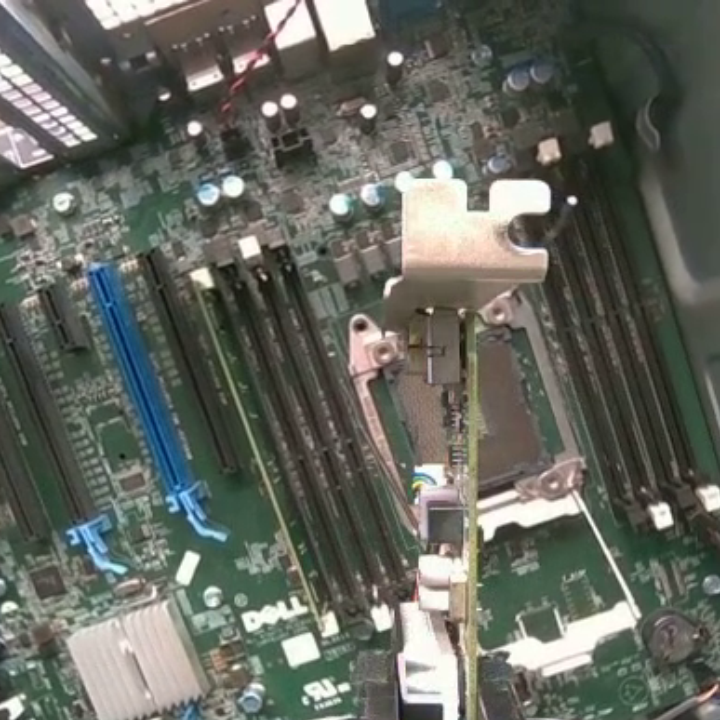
Query: Find the true width of the heatsink @ x=138, y=668.
Result: Best guess: 1.8 inches.
